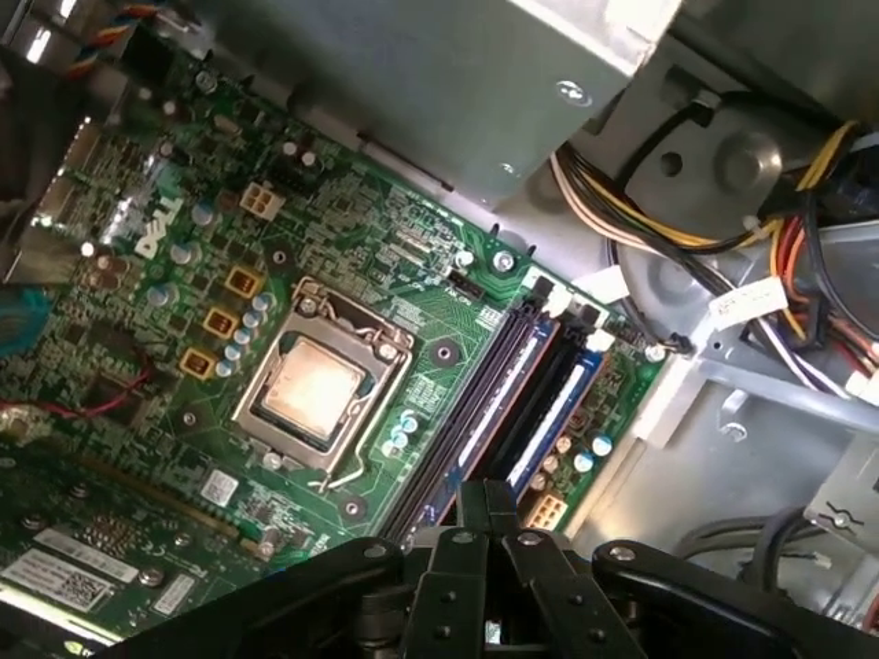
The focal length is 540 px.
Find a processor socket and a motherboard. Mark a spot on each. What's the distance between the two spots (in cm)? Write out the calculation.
Processor socket: at (337, 360), depth ≈ 21.3 cm
Motherboard: at (282, 350), depth ≈ 21.3 cm
Difference in the image plane ≈ 2.2 cm
Depth difference = 21.3 - 21.3 = 0.0 cm
Straight-line distance = sqrt(difference in the image plane^2 + depth difference^2) = sqrt(2.2^2 + 0.0^2) = 2.2 cm
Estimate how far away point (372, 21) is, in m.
0.102
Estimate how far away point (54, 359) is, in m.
0.214
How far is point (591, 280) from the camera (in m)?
0.222
